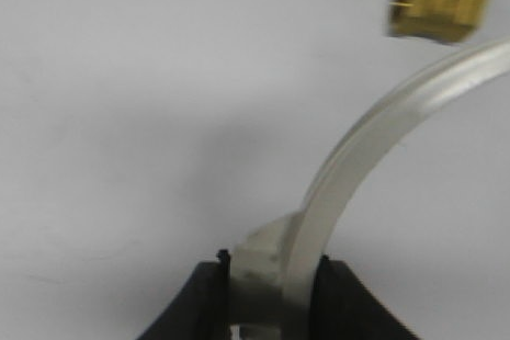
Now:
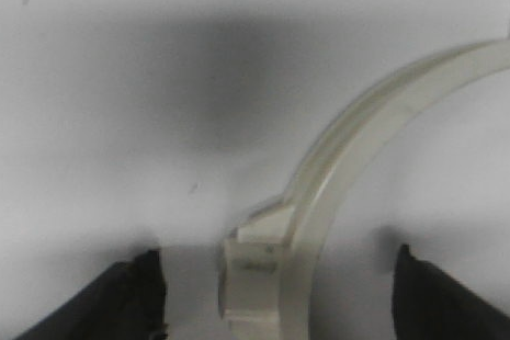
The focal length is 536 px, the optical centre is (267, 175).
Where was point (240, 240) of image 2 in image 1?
moved
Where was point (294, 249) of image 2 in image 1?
moved
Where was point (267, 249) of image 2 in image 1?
moved
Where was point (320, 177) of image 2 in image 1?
moved
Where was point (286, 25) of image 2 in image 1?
out of view
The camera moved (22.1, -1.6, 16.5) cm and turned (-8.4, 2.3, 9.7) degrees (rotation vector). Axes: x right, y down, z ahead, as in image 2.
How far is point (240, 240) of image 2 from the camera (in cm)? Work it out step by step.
In image 1: it moved, so can't triangulate
Depth by eye ≈ 11.5 cm
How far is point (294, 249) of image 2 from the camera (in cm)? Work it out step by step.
In image 1: it moved, so can't triangulate
Depth by eye ≈ 11.0 cm
